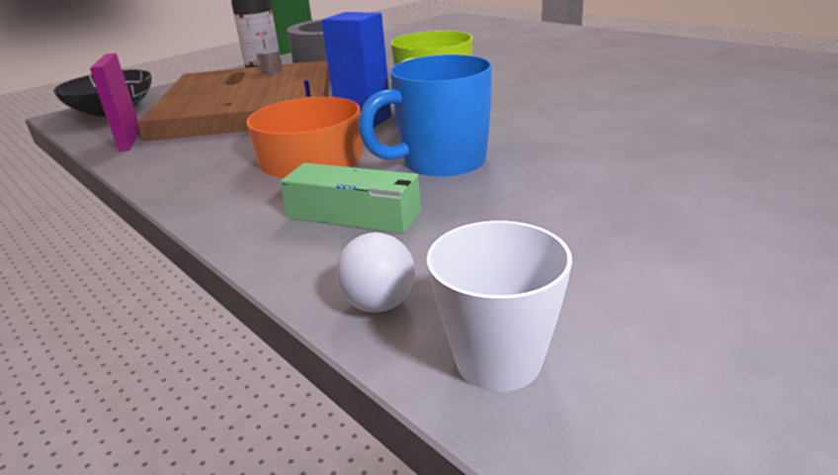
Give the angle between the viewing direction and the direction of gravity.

60 deg.

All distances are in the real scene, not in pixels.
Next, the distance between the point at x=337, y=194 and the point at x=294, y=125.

173 millimeters.

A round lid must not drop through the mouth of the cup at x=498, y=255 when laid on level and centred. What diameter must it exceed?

54 millimeters.

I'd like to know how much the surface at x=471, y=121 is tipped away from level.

86 deg.

